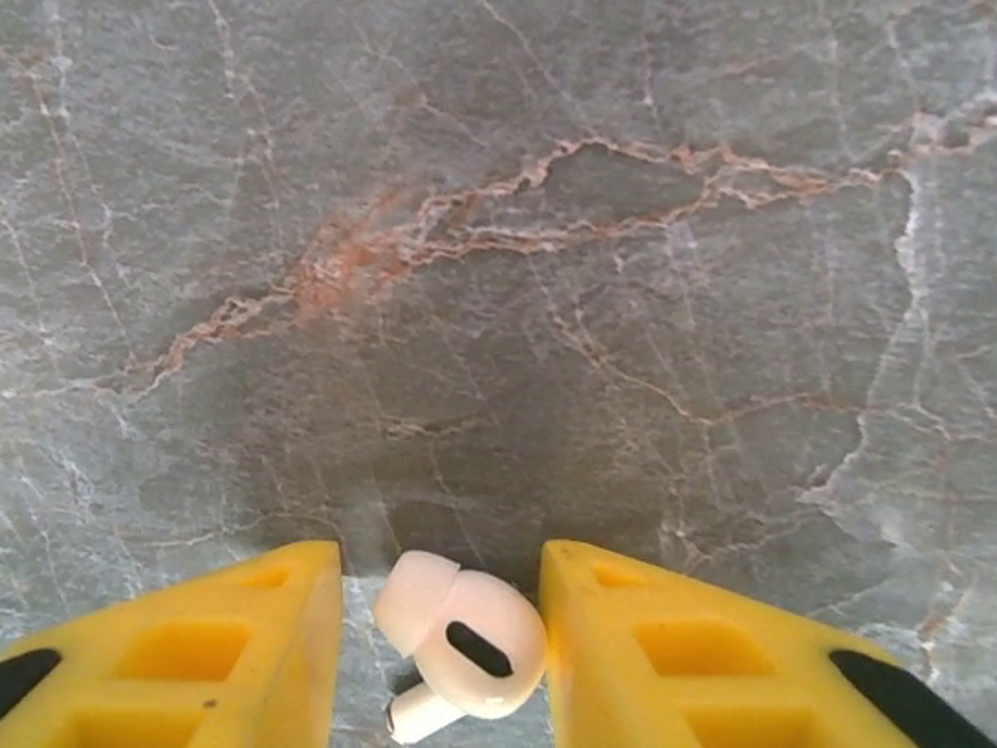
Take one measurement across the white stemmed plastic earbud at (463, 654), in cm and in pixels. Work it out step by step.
Actual size ~ 1.8 cm
Edges: (452, 561), (471, 714)
Size in the image = sqrt((471 - 452)**2 + (714 - 561)**2) = 154 px
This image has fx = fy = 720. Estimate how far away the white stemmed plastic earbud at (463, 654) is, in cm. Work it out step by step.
Distance = focal length * actual size / size in the image = 720 * 1.8 / 154 = 8.4 cm
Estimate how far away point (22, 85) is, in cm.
8.5
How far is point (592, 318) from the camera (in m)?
0.082
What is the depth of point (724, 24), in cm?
7.2
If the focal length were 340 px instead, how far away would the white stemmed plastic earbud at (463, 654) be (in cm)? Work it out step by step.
Distance = focal length * actual size / size in the image = 340 * 1.8 / 154 = 4.0 cm
